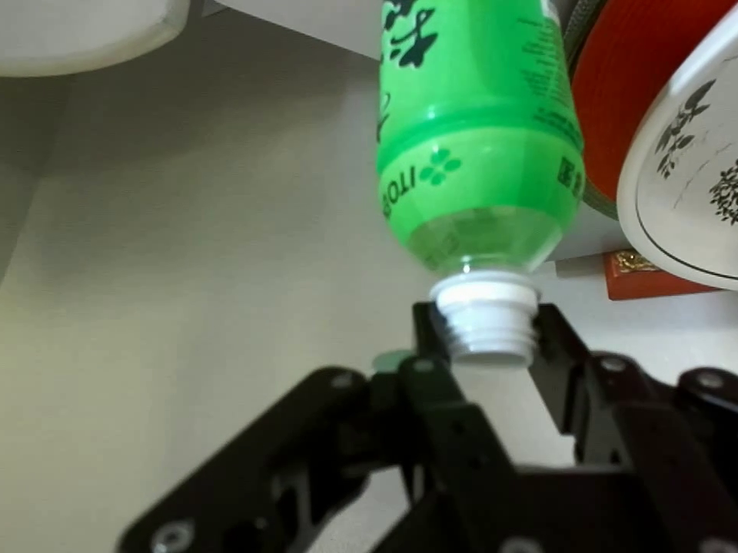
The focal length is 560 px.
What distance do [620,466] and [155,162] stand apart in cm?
97.2

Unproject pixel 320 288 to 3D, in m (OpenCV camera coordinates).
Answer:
(-0.062, 0.016, 0.741)

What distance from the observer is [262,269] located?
787 millimetres

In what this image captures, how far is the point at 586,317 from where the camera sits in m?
0.604

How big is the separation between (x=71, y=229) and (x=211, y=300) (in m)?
0.341

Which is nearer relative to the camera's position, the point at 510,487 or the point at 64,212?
the point at 510,487

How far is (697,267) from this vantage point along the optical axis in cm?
39.1

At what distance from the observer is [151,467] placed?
729 mm

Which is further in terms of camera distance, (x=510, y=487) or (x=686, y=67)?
(x=686, y=67)

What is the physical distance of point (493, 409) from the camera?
61.2 centimetres

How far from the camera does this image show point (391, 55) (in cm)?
18.6

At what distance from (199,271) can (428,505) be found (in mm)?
782

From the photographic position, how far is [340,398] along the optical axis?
0.114 meters

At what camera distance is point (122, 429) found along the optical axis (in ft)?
2.514

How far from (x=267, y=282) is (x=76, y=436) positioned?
33.8cm

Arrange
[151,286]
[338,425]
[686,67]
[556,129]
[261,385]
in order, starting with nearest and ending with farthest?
[338,425] → [556,129] → [686,67] → [261,385] → [151,286]

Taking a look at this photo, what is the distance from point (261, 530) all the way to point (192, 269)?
788 mm

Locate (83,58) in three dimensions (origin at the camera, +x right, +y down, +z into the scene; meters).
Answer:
(-0.345, -0.264, 0.697)

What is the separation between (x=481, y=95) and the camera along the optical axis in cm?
15.9

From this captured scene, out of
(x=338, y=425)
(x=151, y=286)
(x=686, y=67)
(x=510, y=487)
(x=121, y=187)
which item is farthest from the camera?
(x=121, y=187)

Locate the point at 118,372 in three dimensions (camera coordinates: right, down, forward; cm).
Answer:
(-35.1, 13.6, 80.6)

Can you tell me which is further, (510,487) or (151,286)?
(151,286)

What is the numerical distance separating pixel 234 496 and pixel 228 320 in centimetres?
70.7
